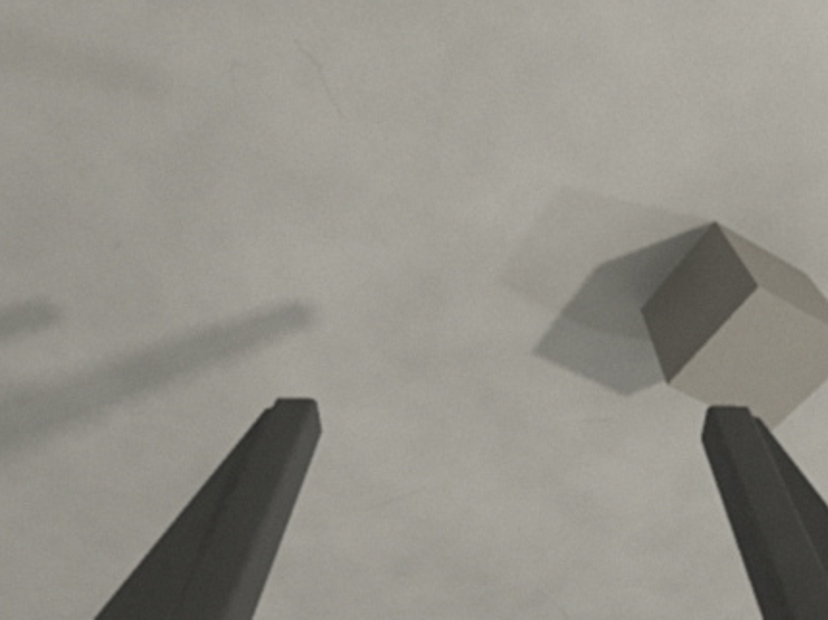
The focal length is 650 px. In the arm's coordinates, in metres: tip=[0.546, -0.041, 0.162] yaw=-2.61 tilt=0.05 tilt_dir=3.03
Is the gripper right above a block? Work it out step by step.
Block: at (746, 328)
Going straight down, the gripper lands at: (501, 196)
Gap right in the image ≈ 0.063 m
Gap up in the image ≈ -0.021 m
Image right, in the arm's axes = (cos(yaw), sin(yaw)) = (cos(-2.61), sin(-2.61)) = (-0.862, -0.507)
Image up, in the arm's axes = (-sin(yaw), cos(yaw)) = (0.507, -0.862)
Move = gap right * image right + gap up * image up = 0.063 * (-0.862, -0.507) + (-0.021) * (0.507, -0.862) = (-0.065, -0.014) m
Target = tip + move = (0.546, -0.041) + (-0.065, -0.014) = (0.481, -0.055) m
Distance to move = sqrt((-0.065)^2 + (-0.014)^2) = 0.066 m
Lined up (within 0.02 m)? 0.066 >= 0.02, so no
